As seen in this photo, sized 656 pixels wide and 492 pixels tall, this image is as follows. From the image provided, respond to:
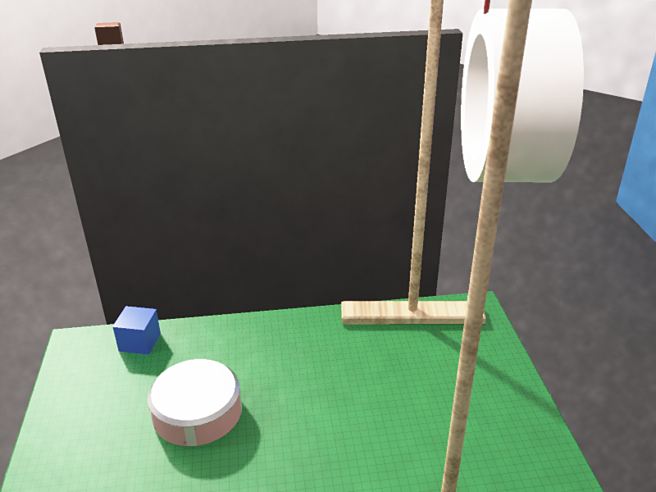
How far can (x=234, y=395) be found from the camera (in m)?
0.62

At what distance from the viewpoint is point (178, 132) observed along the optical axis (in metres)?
0.90

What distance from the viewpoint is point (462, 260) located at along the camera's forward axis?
2.14 meters

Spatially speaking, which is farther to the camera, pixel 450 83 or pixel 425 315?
pixel 450 83

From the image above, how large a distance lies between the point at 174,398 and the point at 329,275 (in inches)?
18.79

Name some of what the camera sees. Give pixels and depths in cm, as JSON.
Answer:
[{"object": "block", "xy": [137, 330], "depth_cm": 69.5}, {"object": "can", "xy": [195, 403], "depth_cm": 60.8}]

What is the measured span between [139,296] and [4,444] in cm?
77.7

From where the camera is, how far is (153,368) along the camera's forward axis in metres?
0.69

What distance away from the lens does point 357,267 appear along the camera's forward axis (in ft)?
3.47

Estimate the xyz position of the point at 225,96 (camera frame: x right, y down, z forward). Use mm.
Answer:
(-134, -196, 877)

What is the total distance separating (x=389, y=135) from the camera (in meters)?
0.94

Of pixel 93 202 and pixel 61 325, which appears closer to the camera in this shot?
pixel 93 202

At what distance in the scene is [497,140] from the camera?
1.142 ft

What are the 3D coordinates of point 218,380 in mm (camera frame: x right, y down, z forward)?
(-103, 127, 632)

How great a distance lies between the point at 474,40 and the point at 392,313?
1.269 feet

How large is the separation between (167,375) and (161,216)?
375 mm

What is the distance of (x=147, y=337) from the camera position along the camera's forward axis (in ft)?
2.31

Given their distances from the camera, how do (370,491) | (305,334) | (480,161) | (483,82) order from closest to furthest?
(480,161), (483,82), (370,491), (305,334)
